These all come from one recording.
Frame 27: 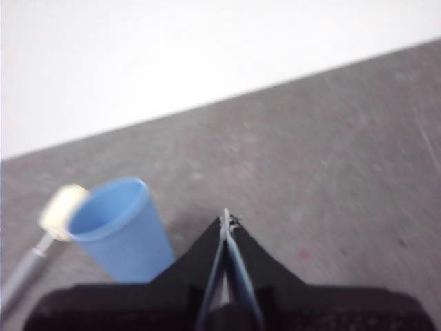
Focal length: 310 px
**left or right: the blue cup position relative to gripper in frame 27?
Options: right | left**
left

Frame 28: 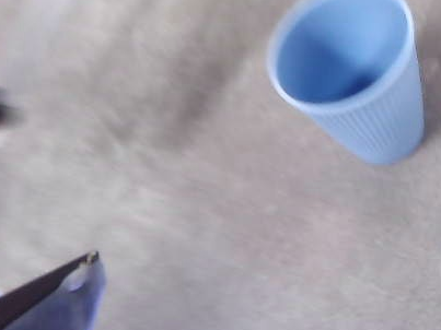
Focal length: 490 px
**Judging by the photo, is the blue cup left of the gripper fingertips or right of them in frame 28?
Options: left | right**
right

